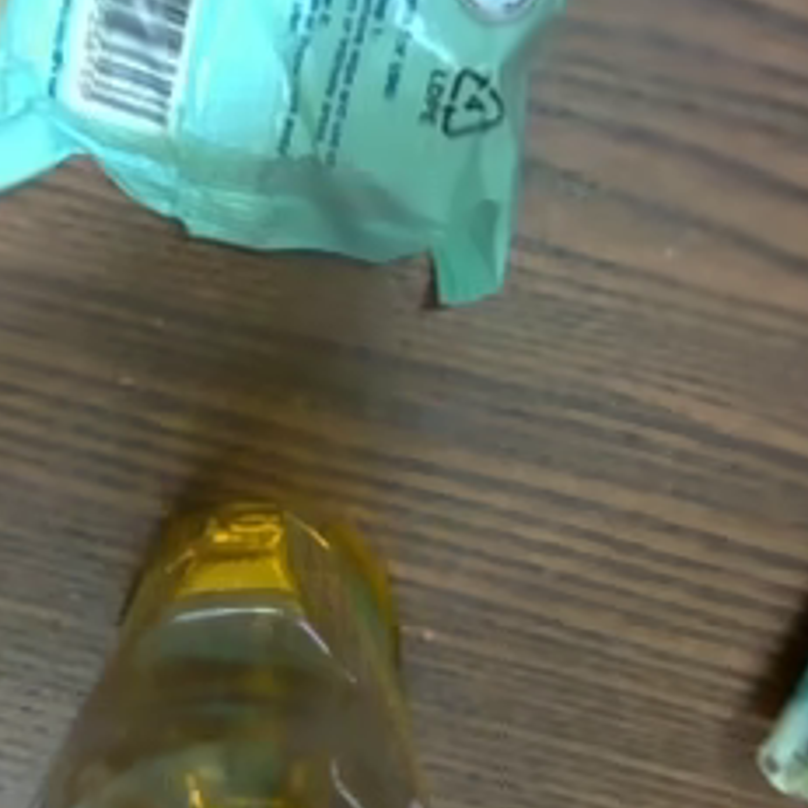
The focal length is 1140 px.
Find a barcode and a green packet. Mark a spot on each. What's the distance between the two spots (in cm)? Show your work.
Barcode: at (134, 40), depth ≈ 15.2 cm
Green packet: at (285, 89), depth ≈ 15.3 cm
Gap across the image ≈ 2.1 cm
Depth gap = 15.3 - 15.2 = 0.1 cm
Total distance = √(gap across the image² + depth gap²) = √(2.1² + 0.1²) = 2.1 cm
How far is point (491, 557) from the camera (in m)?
0.190
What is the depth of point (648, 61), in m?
0.170
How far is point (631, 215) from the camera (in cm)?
17.6
